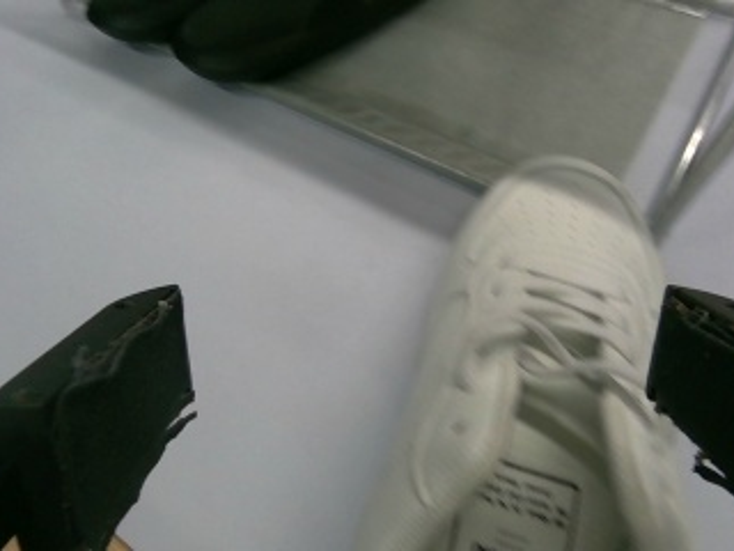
I want to know how far the spot at pixel (111, 292) is from the camera. I need it in centimetres.
Answer: 27.6
Which is closer: the spot at pixel (47, 265), the spot at pixel (44, 370)?
Answer: spot at pixel (44, 370)
From where the camera stands, is the spot at pixel (556, 24) or the spot at pixel (168, 184) closer?
Answer: spot at pixel (168, 184)
What's the distance to the spot at pixel (409, 373) from the camera position, in centimetres?
Answer: 24.1
Is the spot at pixel (196, 127) less than 56 cm out from the lens? Reply YES or NO.
Answer: YES
I'm wondering how far the spot at pixel (168, 184) is from the spot at pixel (111, 292). I need it in centimetres.
Answer: 7.9
What distance separates the spot at pixel (409, 373) from the spot at pixel (47, 265), in centimetres?
Answer: 21.8
